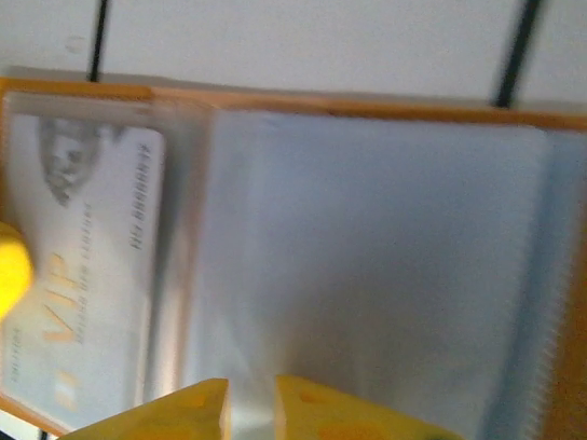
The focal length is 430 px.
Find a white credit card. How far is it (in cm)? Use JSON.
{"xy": [82, 178], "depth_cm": 11.1}
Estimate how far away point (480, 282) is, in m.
0.079
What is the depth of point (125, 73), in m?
0.112
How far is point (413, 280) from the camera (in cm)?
8.3
